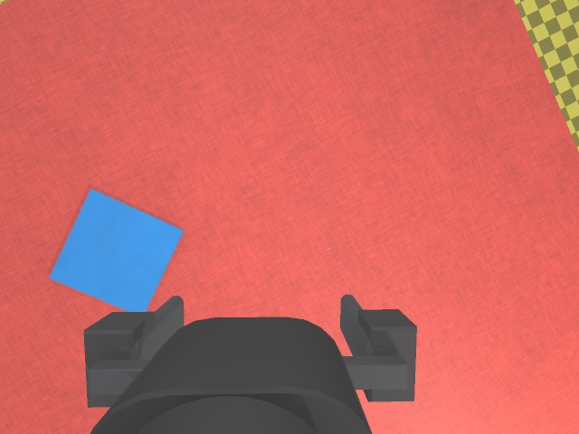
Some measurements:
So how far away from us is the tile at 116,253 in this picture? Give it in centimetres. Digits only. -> 26.1
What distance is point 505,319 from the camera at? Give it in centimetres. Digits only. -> 29.6
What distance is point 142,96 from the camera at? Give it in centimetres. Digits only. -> 26.1
